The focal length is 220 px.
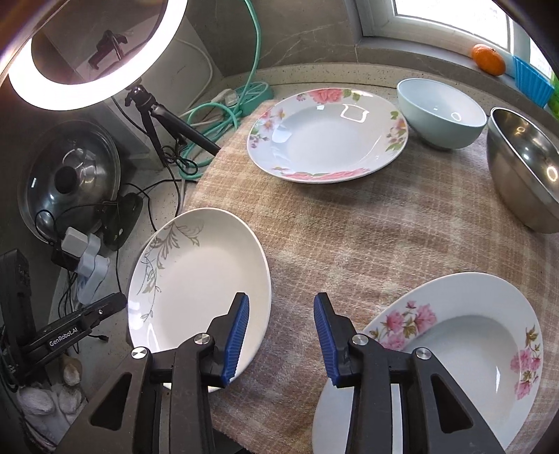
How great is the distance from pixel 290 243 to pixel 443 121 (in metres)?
0.19

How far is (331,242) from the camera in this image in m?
0.18

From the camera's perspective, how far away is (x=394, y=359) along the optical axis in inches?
2.58

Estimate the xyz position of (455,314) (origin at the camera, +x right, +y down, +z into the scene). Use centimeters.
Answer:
(12.1, 5.0, 10.7)

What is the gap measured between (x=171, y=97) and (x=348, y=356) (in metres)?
0.54

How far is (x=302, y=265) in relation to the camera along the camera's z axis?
184 millimetres

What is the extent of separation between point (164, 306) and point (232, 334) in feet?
0.56

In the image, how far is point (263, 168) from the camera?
19.5 cm

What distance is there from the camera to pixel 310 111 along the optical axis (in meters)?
0.25

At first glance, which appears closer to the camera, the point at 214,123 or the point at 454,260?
the point at 454,260

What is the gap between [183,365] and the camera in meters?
0.06

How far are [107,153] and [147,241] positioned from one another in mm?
313

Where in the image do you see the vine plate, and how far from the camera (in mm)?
(198, 279), 213 mm

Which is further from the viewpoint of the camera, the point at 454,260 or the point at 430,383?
the point at 454,260

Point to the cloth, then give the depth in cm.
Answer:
(367, 227), 17.6 cm

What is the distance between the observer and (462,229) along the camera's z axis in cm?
14.4

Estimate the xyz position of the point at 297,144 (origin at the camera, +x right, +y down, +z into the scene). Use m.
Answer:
(0.020, -0.117, 0.238)

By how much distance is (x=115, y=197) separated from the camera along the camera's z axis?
408mm

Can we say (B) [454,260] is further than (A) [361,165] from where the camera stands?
No
